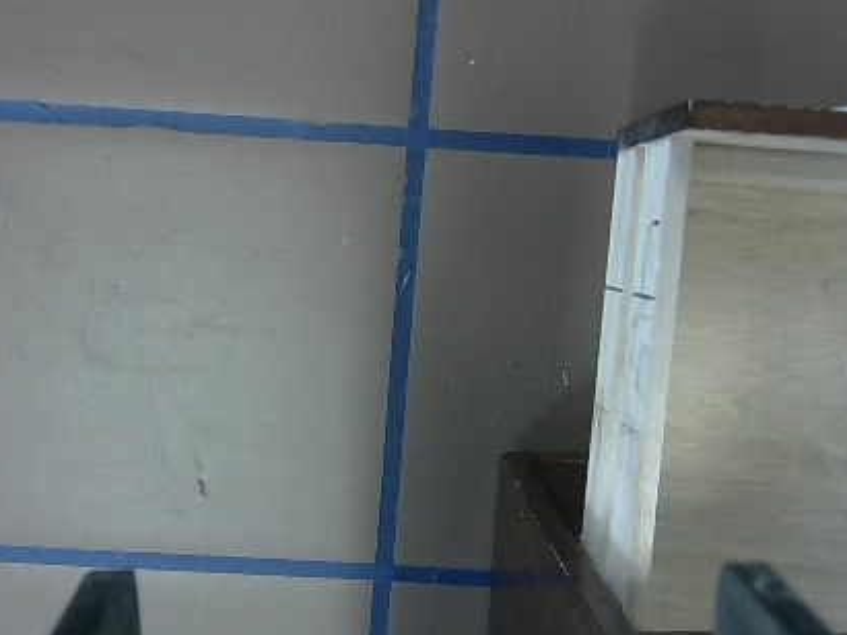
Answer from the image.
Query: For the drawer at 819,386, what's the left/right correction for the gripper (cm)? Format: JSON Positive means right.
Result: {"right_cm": 17.0}
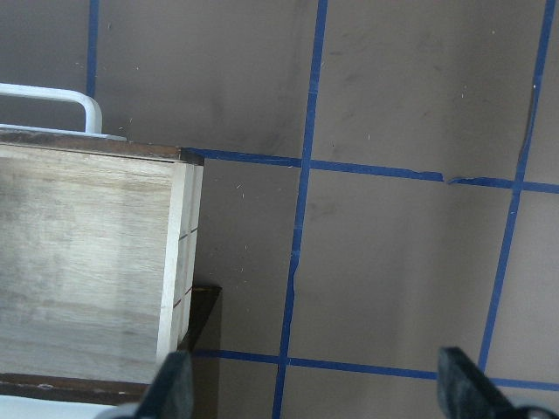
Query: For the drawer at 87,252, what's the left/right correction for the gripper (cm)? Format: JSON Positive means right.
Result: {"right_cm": -17.9}
